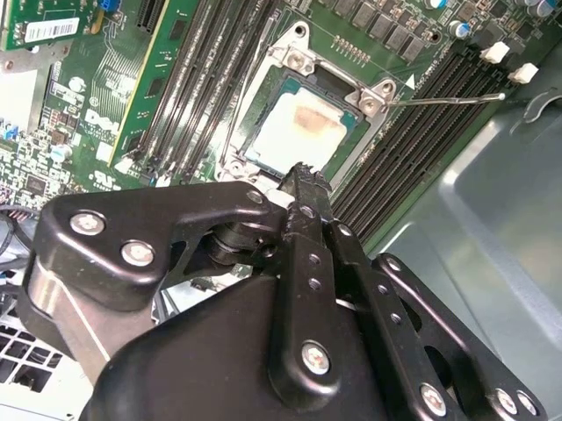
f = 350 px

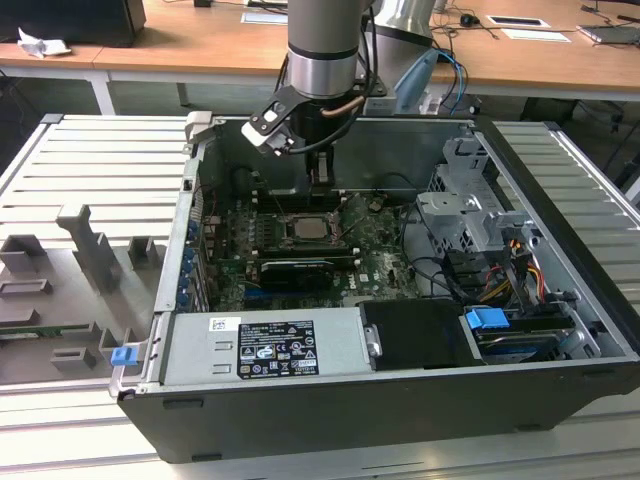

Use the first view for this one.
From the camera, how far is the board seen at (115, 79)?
~7.4 inches
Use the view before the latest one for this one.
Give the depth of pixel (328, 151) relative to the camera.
~7.9 inches
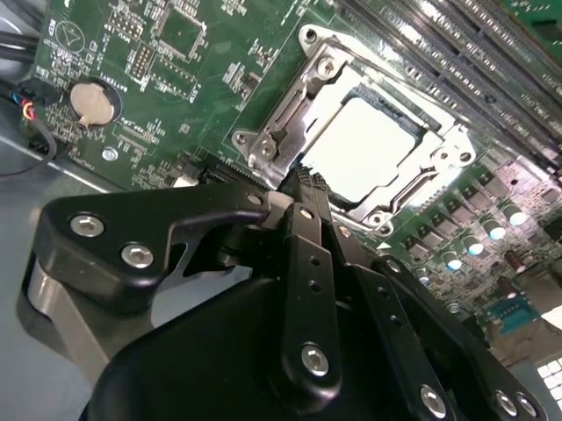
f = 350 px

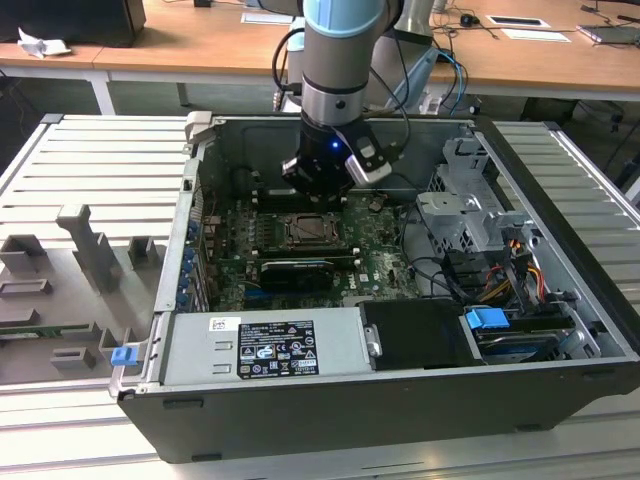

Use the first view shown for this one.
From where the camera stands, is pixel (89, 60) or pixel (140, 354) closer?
pixel (140, 354)
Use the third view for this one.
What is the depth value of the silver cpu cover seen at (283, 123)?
~6.2 inches
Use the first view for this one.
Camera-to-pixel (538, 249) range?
~5.7 inches
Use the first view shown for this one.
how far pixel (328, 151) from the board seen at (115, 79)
~4.9 inches
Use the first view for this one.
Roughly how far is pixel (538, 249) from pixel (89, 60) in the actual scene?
~9.2 inches
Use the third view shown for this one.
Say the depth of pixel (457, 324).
~4.0 inches
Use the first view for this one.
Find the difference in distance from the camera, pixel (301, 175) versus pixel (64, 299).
~3.5 inches
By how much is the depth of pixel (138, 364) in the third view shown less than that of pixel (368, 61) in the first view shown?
5.0 inches
